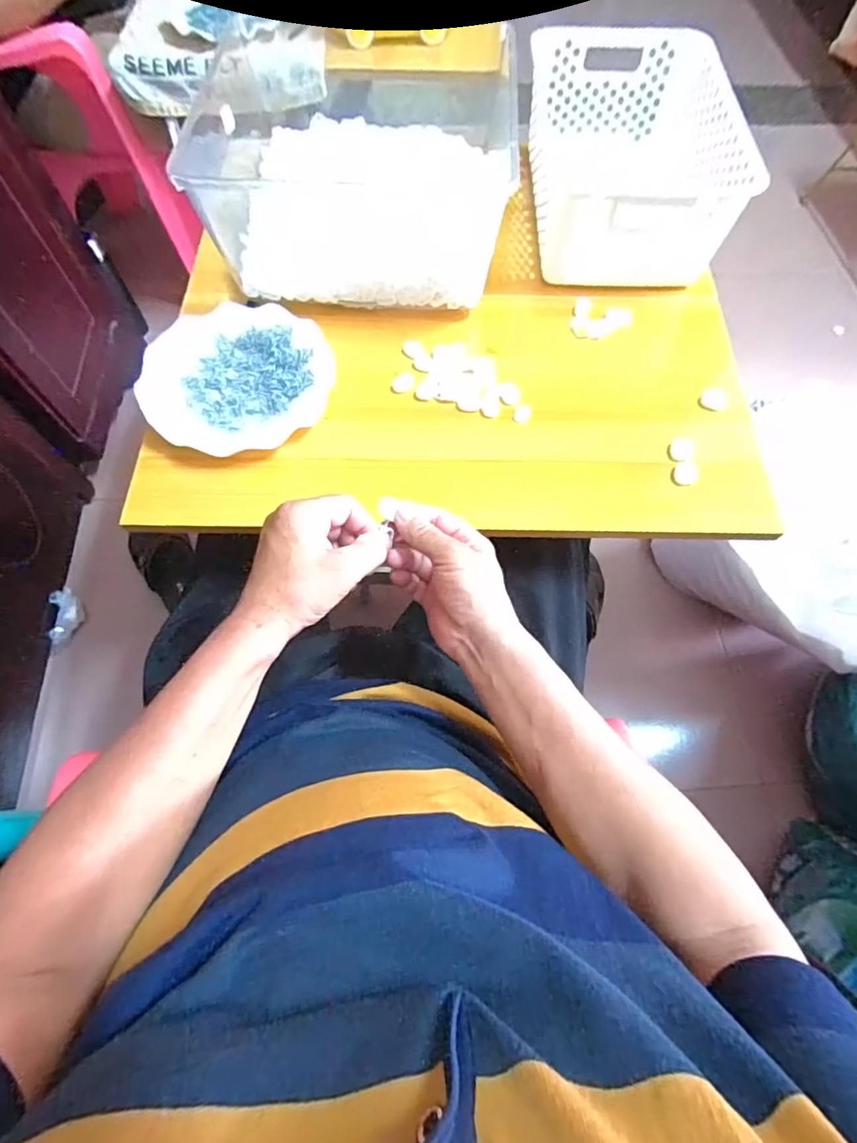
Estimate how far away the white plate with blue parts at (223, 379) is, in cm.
52.5
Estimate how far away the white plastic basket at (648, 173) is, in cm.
59.9
